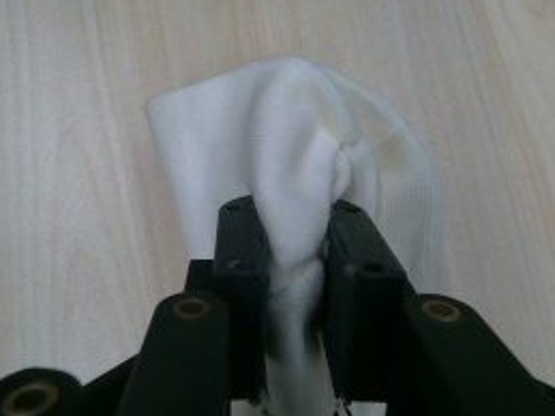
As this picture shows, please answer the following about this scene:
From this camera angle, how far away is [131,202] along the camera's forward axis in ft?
0.48

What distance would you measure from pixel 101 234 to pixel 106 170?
2.1 cm

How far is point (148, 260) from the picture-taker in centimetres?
14.6

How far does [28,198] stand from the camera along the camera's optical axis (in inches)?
5.70

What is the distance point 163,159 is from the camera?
13.9 centimetres

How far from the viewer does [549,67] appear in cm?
16.6

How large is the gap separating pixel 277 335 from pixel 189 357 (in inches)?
1.49

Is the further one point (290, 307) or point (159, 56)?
point (159, 56)

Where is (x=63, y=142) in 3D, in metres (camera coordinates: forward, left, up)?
(0.148, 0.071, 0.022)

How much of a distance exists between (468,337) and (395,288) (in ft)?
0.04

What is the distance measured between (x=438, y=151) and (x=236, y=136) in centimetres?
7.1

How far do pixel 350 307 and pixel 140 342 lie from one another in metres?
0.09

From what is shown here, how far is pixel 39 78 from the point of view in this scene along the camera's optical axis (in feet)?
0.49

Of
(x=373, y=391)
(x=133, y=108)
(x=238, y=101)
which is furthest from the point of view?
(x=133, y=108)

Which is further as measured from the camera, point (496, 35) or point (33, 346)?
point (496, 35)

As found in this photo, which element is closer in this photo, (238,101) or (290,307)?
(290,307)

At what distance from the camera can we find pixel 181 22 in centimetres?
15.6

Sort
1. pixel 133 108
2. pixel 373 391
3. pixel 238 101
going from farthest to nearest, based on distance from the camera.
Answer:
pixel 133 108
pixel 238 101
pixel 373 391

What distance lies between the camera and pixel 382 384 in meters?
0.08

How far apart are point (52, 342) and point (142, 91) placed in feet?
0.28

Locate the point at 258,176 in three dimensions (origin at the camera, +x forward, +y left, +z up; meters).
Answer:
(0.107, 0.005, 0.007)

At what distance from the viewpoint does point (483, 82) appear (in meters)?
0.16

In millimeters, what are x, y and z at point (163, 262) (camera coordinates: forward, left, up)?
(147, 36, -17)
